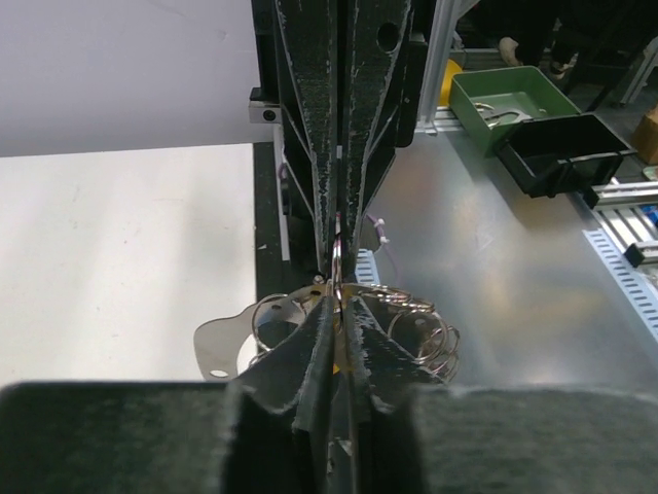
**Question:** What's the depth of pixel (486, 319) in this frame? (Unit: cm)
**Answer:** 57.3 centimeters.

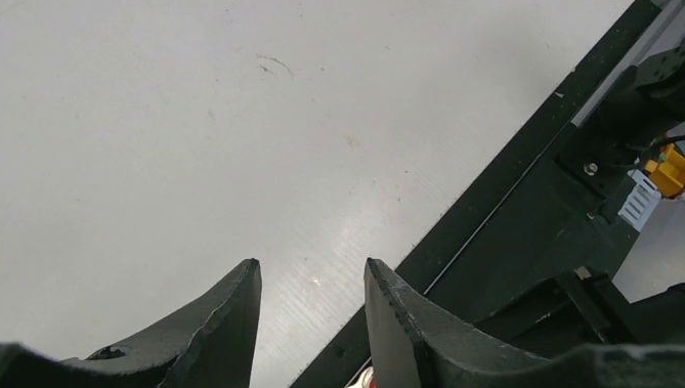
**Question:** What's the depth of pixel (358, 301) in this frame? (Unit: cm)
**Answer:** 38.7 centimeters.

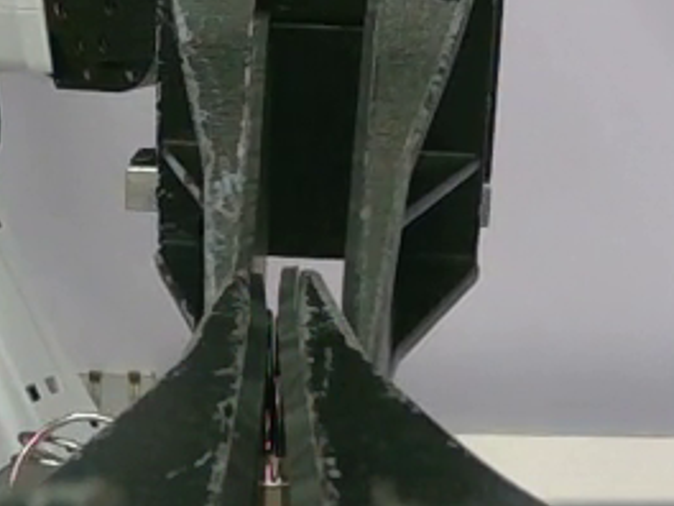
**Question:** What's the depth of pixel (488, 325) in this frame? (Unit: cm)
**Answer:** 86.1 centimeters.

